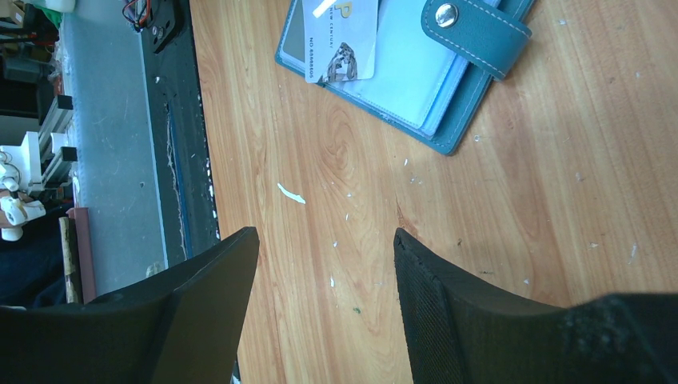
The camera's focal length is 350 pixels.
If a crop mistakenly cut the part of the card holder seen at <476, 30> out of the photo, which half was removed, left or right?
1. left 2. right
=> 2.
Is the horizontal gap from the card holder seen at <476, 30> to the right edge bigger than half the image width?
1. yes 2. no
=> 2.
